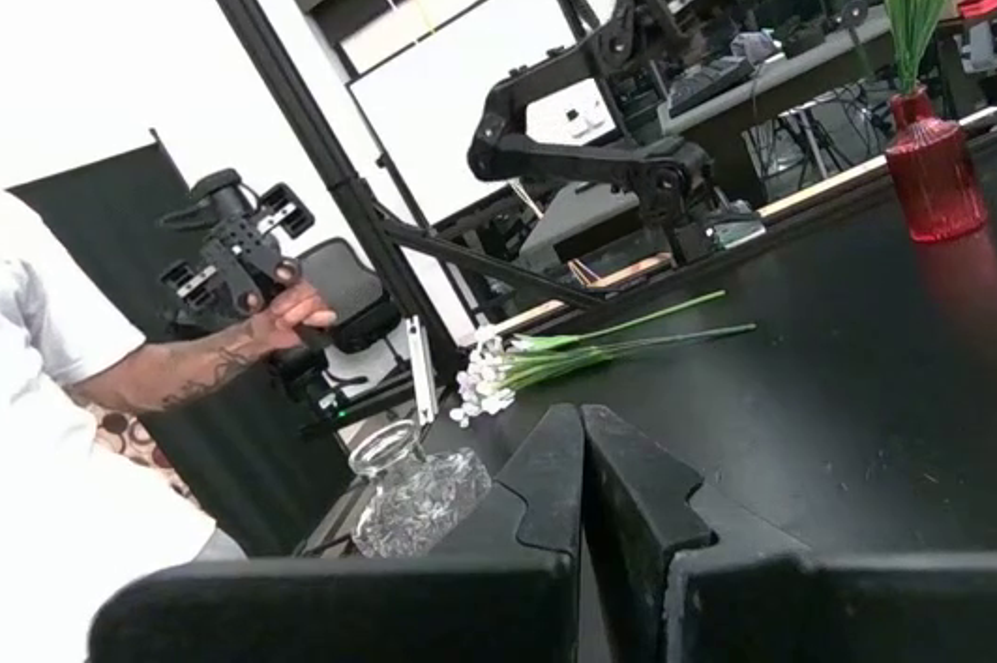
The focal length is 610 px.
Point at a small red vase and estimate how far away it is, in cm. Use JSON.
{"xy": [934, 173], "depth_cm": 49.9}
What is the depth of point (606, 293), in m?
0.796
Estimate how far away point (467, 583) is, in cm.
3.4
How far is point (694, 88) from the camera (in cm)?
110.8
